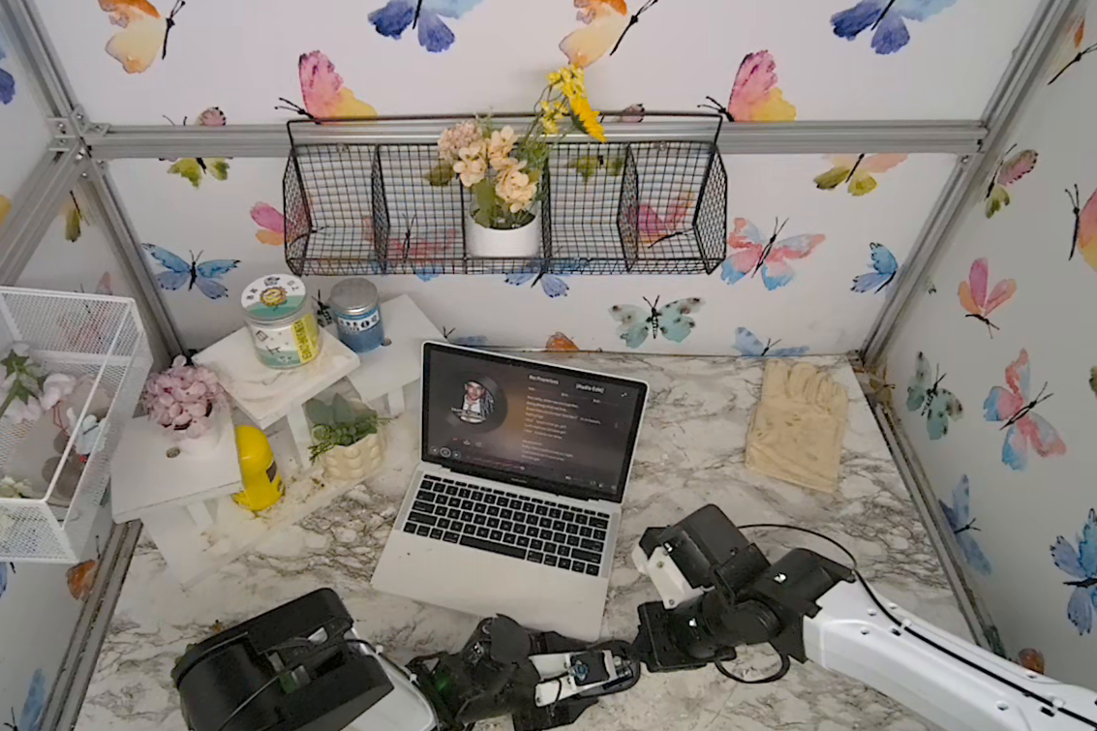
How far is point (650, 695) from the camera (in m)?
0.877
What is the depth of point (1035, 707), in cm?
45.5
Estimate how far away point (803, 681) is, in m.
0.889
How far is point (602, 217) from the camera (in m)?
1.027
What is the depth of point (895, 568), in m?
0.983
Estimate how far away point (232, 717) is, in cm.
47.3
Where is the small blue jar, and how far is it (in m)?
(358, 309), 0.971 m
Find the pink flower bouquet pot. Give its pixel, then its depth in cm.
(184, 396), 82.8 cm
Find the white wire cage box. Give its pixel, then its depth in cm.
(20, 432), 76.0 cm
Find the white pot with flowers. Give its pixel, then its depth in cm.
(499, 168), 82.7 cm
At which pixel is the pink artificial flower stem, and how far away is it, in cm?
(25, 388), 76.3 cm
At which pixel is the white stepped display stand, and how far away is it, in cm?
(317, 405), 101.0 cm
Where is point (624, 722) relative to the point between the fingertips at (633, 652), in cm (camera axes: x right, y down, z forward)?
-0.5, 9.3, 3.1
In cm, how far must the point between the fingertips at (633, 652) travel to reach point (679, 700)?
11.0
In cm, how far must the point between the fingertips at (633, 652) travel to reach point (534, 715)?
13.1
